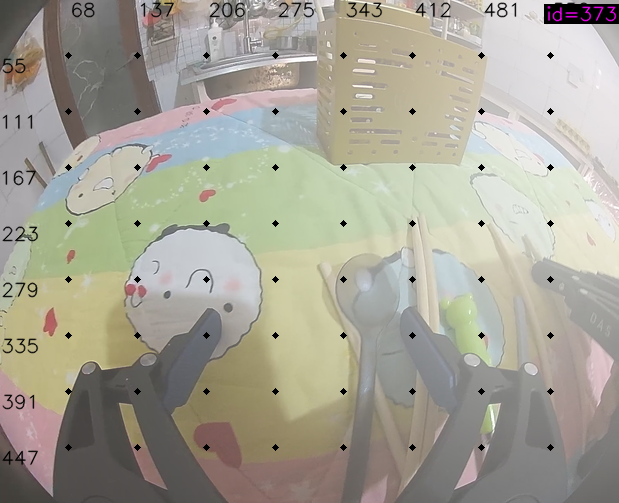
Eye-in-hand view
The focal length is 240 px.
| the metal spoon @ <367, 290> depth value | 13 cm |
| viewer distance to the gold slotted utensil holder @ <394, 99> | 16 cm |
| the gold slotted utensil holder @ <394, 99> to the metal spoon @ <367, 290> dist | 15 cm |
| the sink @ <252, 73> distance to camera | 78 cm |
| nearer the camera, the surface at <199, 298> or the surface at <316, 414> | the surface at <316, 414> |
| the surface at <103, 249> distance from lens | 14 cm |
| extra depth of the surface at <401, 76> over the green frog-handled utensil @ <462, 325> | 4 cm |
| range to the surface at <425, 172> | 19 cm |
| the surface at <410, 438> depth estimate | 7 cm |
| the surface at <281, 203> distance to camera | 17 cm |
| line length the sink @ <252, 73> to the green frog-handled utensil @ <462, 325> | 106 cm |
